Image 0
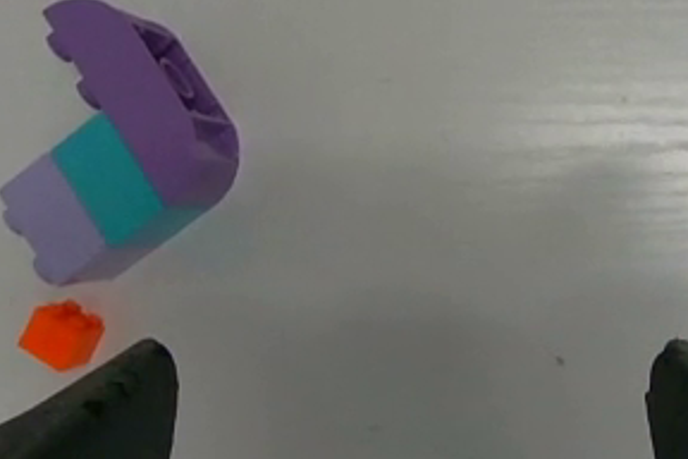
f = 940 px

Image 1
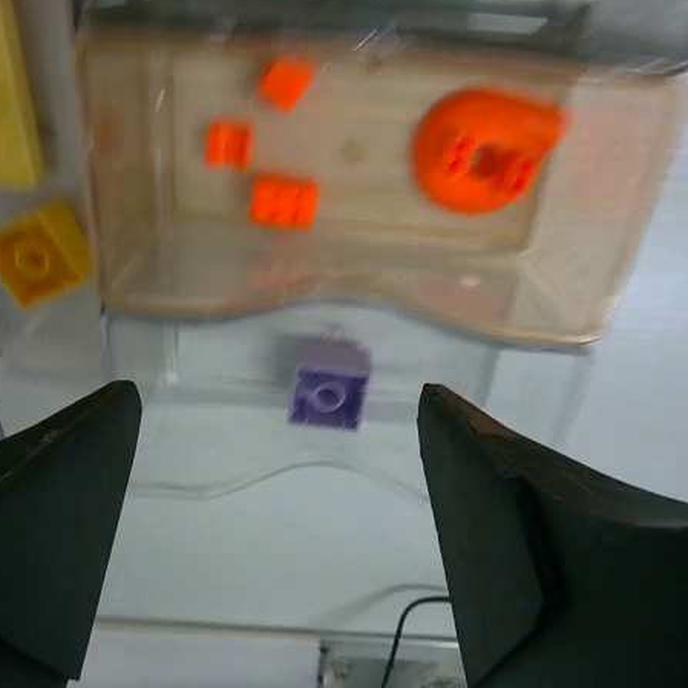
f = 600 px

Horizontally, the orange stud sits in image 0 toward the left.
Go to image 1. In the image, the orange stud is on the right.
